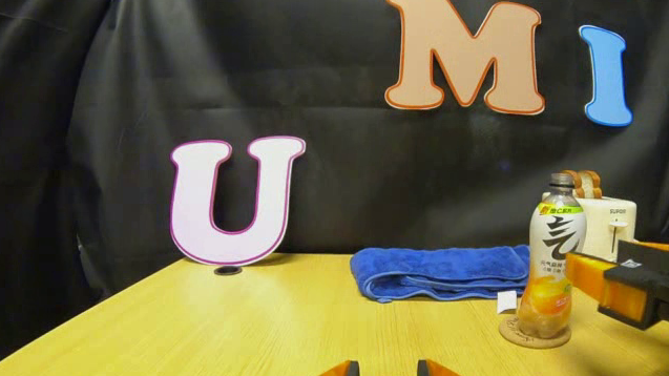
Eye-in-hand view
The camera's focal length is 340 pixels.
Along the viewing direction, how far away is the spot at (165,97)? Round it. 71cm
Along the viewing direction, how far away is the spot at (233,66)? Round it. 71cm
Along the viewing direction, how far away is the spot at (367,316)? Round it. 40cm
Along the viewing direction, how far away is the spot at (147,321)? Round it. 37cm
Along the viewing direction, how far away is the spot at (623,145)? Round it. 60cm
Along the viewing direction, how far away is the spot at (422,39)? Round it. 61cm
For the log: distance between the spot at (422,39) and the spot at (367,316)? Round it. 59cm
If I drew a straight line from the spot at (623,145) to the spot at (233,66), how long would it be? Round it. 95cm
